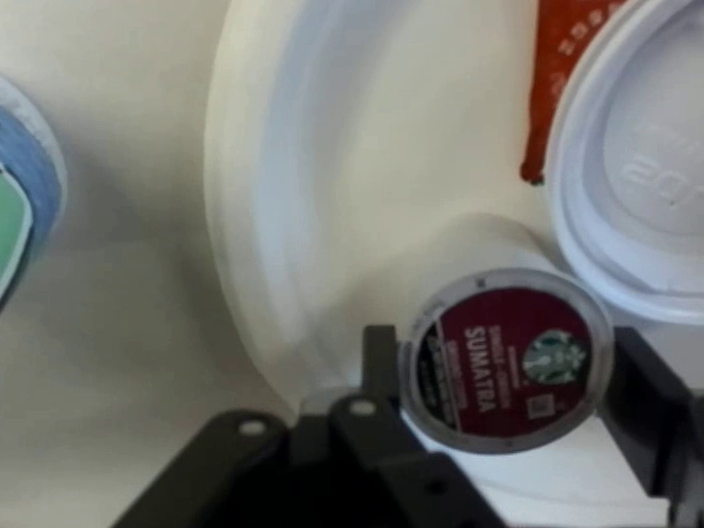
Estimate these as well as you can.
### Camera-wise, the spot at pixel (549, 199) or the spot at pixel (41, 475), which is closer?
the spot at pixel (549, 199)

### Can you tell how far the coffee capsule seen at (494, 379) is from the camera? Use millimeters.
160 millimeters

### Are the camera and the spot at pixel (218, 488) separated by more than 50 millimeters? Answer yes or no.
yes

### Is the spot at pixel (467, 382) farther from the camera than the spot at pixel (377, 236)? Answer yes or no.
no

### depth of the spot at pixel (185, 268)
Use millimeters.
198 millimeters

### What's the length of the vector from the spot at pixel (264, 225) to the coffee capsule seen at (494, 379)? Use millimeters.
66 millimeters

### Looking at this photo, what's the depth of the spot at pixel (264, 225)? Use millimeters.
174 millimeters

